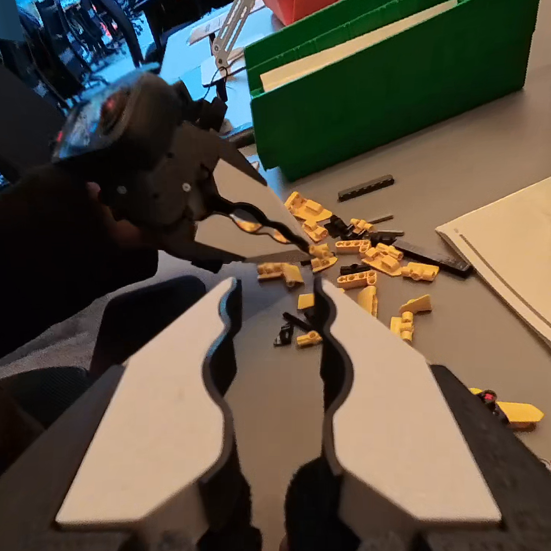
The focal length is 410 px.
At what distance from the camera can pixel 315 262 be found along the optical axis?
360 millimetres

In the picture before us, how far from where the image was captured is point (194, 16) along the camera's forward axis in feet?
9.206

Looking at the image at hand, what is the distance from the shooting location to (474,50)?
16.28 inches

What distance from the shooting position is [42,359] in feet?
1.927

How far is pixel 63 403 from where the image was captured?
0.394 meters

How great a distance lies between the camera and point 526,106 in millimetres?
422

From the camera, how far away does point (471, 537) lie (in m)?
0.055

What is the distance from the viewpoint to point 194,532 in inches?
2.61

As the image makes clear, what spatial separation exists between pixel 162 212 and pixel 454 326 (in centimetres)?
21.1

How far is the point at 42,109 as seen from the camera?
1.211m

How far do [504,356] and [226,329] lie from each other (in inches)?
8.02

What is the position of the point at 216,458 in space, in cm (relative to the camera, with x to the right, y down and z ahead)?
(-1.1, 3.3, 6.9)

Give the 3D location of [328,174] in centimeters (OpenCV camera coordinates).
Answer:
(6.0, -10.8, 47.4)

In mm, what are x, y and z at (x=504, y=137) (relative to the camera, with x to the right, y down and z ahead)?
(216, -125, 398)
